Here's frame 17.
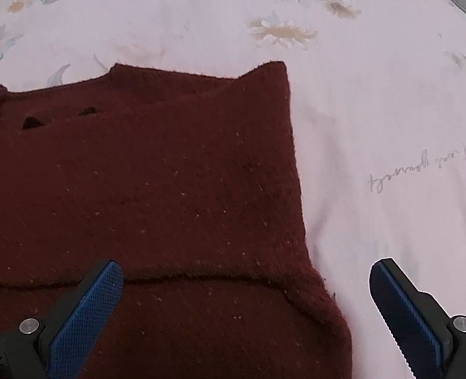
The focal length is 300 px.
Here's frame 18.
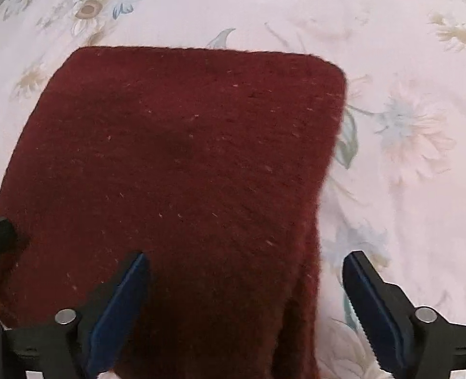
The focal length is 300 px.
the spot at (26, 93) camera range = 33.4 cm.
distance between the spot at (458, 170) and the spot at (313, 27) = 19.8 cm.
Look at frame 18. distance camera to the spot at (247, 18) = 28.8 cm.
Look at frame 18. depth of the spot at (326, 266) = 19.1 cm.
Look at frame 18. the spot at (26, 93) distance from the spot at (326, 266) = 43.0 cm.
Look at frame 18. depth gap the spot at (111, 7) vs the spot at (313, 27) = 10.2 cm.
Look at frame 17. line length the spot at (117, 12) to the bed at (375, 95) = 37.4 cm.
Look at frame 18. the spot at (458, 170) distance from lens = 18.6 cm.
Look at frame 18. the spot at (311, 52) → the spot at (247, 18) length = 9.0 cm.
